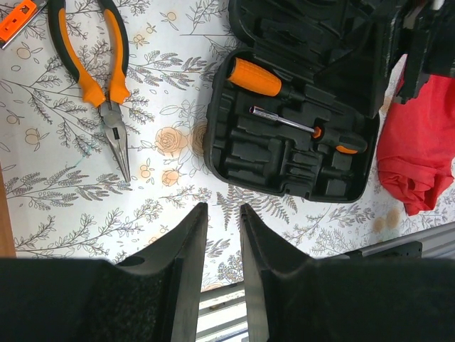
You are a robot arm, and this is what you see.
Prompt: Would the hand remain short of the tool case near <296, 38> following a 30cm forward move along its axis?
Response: Nope

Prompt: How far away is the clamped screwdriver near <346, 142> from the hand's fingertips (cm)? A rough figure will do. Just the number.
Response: 27

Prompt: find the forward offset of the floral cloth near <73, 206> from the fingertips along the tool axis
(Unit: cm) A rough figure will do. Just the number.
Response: 6

